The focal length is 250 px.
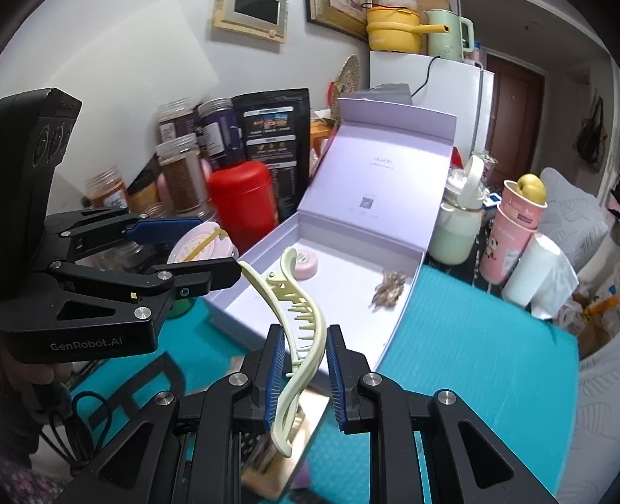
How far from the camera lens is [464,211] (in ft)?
1.092

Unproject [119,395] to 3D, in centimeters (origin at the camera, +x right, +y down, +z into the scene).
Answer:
(-25.1, 18.4, 20.9)

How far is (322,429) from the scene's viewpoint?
20.5 centimetres

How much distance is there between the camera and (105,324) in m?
0.064

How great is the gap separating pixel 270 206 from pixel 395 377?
30.0cm

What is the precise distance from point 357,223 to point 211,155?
26.0 centimetres

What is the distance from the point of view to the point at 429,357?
26.2 cm

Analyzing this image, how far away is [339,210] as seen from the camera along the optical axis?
15.45 inches

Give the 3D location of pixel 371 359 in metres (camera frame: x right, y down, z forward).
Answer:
(0.073, 0.126, 0.265)

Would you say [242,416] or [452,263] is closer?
[242,416]

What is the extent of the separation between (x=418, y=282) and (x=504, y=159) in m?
3.700

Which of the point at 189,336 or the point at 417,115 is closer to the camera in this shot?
the point at 189,336

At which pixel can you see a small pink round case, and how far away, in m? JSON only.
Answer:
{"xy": [304, 265], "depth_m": 0.364}

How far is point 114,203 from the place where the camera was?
257mm

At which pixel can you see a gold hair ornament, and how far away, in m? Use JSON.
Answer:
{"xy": [388, 289], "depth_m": 0.318}

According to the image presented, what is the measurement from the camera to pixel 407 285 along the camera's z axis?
351 mm

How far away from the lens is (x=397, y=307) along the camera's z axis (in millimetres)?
322

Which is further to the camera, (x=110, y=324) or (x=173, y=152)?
(x=173, y=152)

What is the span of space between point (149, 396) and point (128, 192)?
0.991 feet
